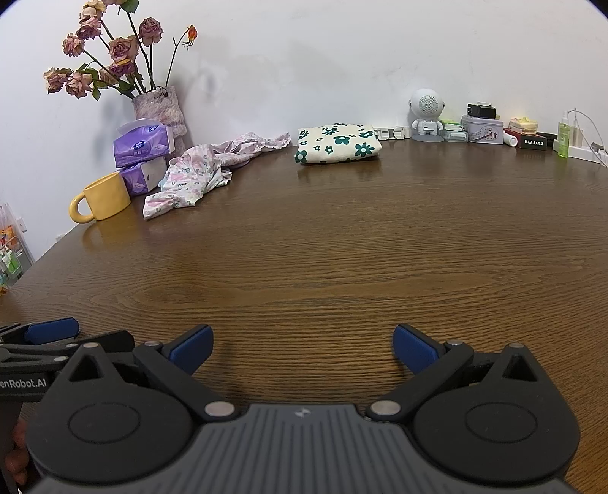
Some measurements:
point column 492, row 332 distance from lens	14.6 centimeters
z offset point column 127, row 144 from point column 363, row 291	30.0 centimeters
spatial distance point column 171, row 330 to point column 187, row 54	74.6 centimeters
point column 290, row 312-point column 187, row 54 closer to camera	Point column 290, row 312
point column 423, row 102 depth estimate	53.3 centimeters
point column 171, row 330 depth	19.0 centimeters
